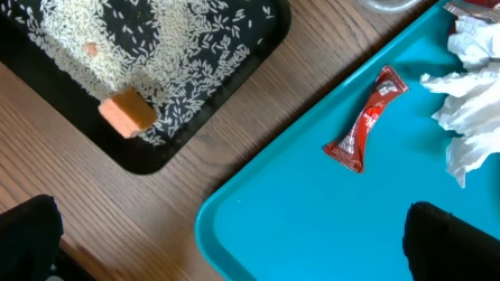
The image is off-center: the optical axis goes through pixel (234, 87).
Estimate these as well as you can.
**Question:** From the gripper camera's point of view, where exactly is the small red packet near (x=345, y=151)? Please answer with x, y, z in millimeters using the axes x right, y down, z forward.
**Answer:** (90, 52, 291)

